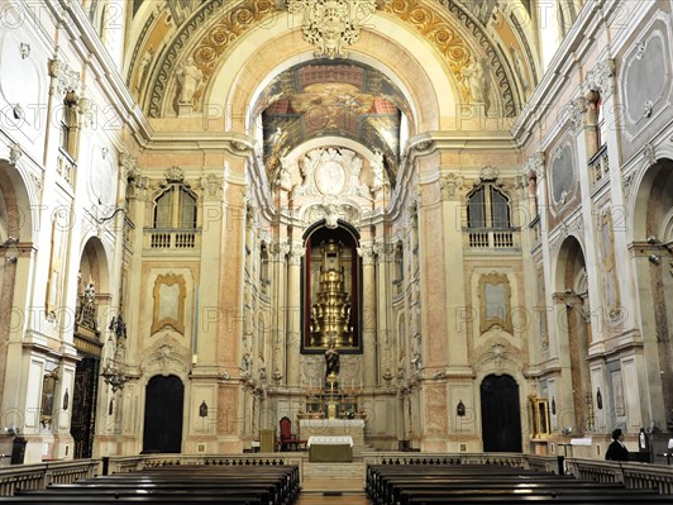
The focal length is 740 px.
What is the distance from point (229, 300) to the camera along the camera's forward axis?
20.8 meters

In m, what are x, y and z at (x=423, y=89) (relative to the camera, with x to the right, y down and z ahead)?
(2.64, -4.98, 22.55)

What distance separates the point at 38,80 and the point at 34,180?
1936 mm

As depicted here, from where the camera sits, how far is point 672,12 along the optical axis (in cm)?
1213

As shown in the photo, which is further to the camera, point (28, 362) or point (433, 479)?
point (28, 362)

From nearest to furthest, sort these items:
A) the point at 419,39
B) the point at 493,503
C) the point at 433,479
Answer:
the point at 493,503
the point at 433,479
the point at 419,39

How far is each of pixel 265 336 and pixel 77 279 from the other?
12.6 m

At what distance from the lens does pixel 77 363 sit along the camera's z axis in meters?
16.8

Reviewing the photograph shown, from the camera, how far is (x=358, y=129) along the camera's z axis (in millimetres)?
30937

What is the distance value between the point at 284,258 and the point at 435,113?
10897 mm

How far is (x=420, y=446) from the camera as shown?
20988 millimetres

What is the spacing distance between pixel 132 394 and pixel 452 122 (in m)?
12.0

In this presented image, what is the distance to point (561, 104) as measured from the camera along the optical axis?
18077mm

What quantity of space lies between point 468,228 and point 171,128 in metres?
9.17

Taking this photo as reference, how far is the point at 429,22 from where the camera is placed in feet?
73.9

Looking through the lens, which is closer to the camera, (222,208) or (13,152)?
(13,152)

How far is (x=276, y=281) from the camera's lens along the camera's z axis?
30.1m

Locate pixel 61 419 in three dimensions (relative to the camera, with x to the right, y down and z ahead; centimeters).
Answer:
(-543, 329, 1448)

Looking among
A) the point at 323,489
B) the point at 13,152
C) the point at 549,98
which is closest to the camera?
the point at 13,152

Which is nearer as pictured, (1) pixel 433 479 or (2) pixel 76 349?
(1) pixel 433 479

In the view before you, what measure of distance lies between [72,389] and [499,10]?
15043mm

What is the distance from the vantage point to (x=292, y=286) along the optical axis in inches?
1212

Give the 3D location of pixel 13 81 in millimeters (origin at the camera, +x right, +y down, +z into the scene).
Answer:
(-5638, -2979, 12799)
